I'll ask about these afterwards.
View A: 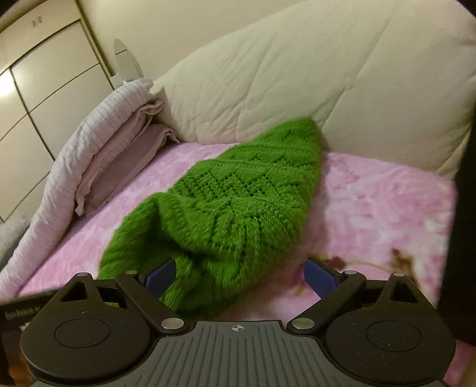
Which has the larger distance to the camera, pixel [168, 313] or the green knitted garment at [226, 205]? Probably the green knitted garment at [226, 205].
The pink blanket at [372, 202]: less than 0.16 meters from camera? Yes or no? No
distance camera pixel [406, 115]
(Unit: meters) 0.184 meters, roughly.
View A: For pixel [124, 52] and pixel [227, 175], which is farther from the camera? Looks like pixel [124, 52].
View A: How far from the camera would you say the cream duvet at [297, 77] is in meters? Its depth is about 0.283 meters.
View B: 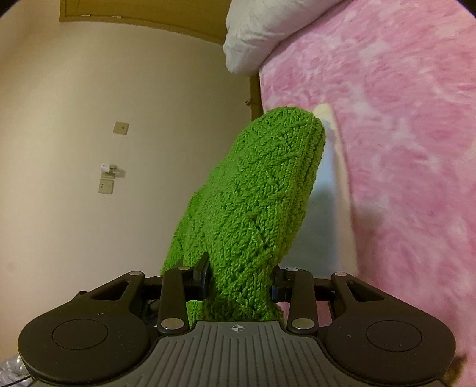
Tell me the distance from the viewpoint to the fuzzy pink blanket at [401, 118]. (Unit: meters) It's 0.256 meters away.
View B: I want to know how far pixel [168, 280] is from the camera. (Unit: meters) Roughly 0.083 meters from the viewpoint.
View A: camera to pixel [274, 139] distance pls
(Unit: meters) Depth: 0.325 meters.
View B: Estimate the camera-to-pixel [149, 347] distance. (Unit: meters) Its depth is about 0.048 meters.
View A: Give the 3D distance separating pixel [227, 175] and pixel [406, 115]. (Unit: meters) Straight line: 0.232 meters.
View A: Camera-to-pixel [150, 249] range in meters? It's about 0.192 meters away.
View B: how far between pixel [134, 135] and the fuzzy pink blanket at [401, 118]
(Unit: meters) My estimate is 1.387 meters.
